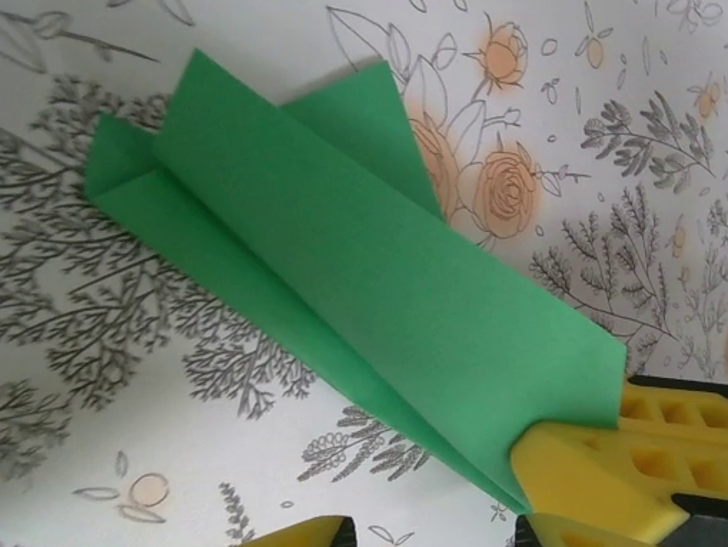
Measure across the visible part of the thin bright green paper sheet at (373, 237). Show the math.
Real size ≈ 11.9 cm
Endpoints: (179, 89), (616, 422)
Size in the image = √((616 − 179)² + (422 − 89)²) = 549 px
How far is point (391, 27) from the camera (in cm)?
13.5
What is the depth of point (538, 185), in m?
0.181
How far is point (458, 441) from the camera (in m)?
0.139
